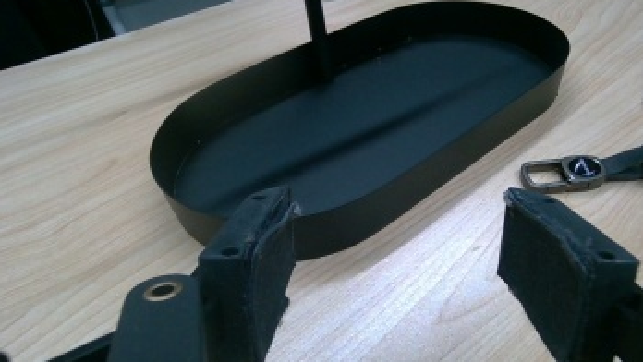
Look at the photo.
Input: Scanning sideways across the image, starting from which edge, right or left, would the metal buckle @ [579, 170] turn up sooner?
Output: right
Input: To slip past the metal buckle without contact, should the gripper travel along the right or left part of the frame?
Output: left
